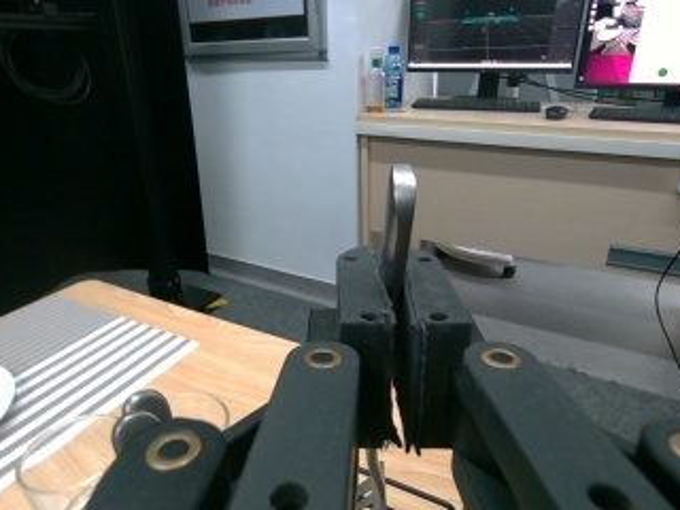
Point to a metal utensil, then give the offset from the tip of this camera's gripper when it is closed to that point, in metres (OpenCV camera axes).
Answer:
(400, 217), offset (0.002, -0.014, -0.023)

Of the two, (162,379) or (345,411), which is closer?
(345,411)

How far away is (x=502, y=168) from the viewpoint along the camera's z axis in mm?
1384

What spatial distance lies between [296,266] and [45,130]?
996mm

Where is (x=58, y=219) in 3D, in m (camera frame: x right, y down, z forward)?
(-0.990, -0.124, 1.623)

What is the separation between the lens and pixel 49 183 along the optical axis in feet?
5.130

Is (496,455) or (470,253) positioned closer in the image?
(496,455)

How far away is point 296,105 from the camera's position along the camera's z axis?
1.612 meters

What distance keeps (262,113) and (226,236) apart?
60.6 centimetres

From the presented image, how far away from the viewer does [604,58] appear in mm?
1439

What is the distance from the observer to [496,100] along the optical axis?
1606mm

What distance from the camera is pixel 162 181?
169.9cm

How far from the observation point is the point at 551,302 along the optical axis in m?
1.795

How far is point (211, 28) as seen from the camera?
1.640 m

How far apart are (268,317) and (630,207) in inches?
48.87

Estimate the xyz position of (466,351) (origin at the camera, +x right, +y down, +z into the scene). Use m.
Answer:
(0.020, 0.015, 0.074)

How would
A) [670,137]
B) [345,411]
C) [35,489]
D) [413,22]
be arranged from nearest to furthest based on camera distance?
[345,411] < [35,489] < [670,137] < [413,22]

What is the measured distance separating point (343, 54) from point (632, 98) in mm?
1007
